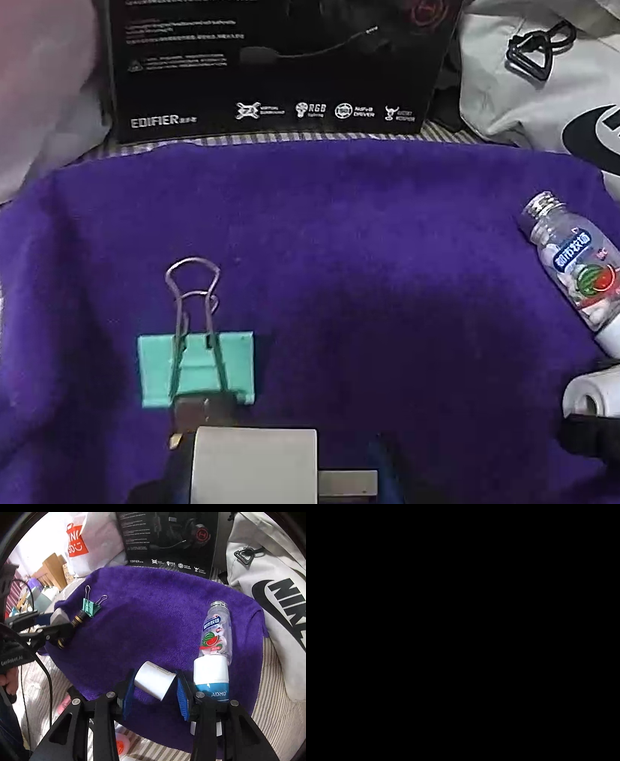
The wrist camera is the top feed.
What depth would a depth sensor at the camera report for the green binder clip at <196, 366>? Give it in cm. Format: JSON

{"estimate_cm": 15.5}

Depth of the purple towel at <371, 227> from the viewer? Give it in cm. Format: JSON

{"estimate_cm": 23.8}

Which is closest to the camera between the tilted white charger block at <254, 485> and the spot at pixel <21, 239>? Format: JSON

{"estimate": "tilted white charger block at <254, 485>"}

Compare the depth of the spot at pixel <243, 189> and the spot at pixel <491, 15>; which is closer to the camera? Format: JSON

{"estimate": "spot at pixel <243, 189>"}

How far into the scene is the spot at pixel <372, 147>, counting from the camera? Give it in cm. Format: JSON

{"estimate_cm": 23.7}

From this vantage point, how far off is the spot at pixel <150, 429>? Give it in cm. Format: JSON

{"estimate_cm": 14.9}

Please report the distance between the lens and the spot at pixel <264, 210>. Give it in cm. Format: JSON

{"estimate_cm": 22.4}

